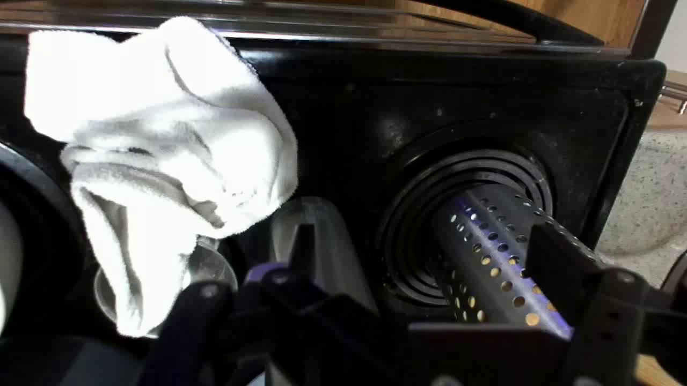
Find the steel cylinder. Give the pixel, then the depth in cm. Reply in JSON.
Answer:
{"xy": [327, 236], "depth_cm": 31.2}

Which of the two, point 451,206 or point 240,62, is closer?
point 240,62

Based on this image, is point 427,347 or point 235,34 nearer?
point 427,347

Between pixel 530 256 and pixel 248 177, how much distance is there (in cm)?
18.3

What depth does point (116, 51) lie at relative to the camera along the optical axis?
0.822ft

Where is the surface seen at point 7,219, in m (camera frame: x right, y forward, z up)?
(-0.239, 0.278, -0.018)

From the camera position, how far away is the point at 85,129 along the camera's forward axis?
0.257 m

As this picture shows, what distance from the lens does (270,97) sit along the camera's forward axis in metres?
0.274

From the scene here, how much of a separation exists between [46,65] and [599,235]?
525mm

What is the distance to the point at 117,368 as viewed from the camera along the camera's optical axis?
35.3 centimetres

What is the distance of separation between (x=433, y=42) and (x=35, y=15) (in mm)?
294

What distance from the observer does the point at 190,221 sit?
275mm

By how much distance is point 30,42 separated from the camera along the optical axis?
24.4 cm

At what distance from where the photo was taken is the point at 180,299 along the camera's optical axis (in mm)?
104

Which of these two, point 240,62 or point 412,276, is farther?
point 412,276

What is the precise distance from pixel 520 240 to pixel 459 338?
230mm

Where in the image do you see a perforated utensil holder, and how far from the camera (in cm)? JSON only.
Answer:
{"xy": [494, 240], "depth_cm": 30.7}

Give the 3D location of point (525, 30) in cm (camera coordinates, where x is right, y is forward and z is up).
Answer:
(17.3, 38.1, 15.8)

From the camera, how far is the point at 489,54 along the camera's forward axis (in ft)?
1.070
